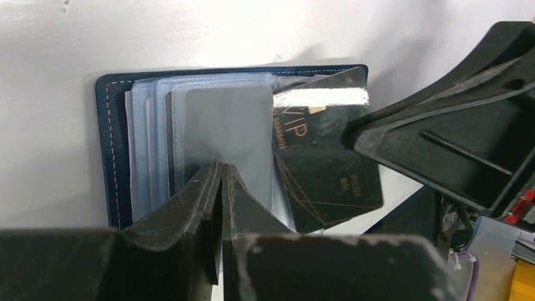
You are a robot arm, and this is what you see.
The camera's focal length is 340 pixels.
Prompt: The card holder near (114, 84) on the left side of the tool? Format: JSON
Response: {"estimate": true}

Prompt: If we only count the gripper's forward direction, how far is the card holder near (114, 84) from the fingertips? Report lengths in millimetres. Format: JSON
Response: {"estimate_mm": 13}

